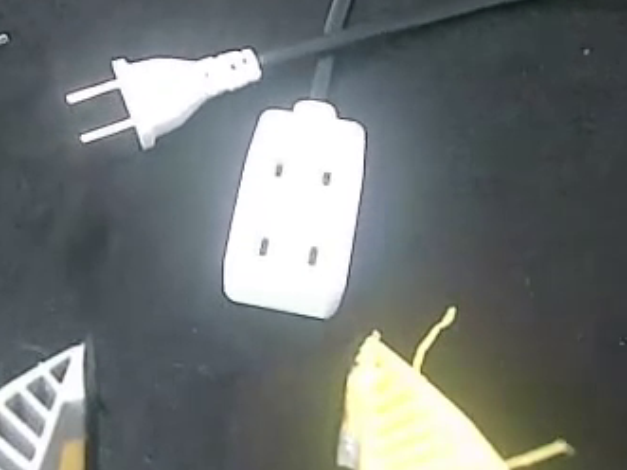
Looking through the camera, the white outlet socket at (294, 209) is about 8.3 inches away.
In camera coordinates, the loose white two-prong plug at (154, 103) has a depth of 8.9 inches.
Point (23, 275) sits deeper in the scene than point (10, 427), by 4.6 inches.
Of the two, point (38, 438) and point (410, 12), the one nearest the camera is point (38, 438).
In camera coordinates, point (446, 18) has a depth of 10.0 inches.
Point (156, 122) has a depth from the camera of 8.9 inches.
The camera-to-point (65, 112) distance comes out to 9.3 inches.
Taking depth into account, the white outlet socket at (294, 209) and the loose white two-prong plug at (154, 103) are 2.0 inches apart.
